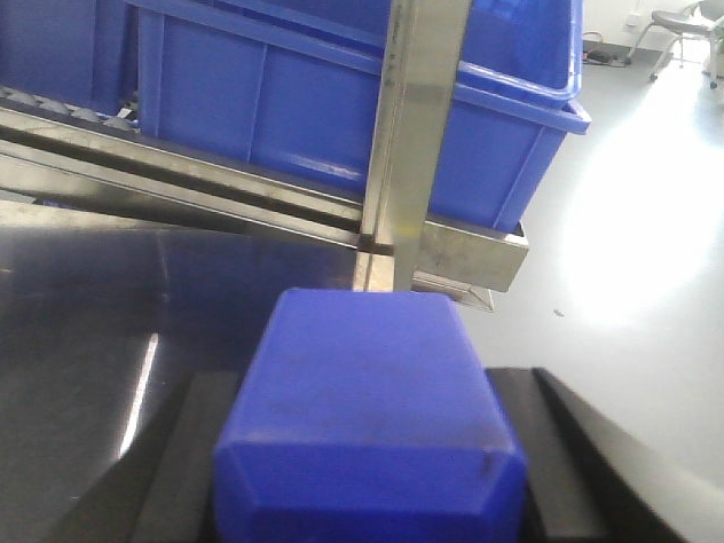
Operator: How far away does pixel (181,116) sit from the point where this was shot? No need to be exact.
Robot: Close to 60 cm.
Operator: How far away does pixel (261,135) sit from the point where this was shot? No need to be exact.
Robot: Close to 60 cm.
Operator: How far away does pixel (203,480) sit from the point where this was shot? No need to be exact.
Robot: Close to 8 cm.
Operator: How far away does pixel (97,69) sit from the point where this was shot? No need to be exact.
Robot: Close to 62 cm.
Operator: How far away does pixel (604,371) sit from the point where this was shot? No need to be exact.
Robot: Close to 157 cm.
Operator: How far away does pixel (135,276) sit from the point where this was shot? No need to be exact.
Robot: Close to 50 cm.
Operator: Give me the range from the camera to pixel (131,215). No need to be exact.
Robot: About 59 cm.
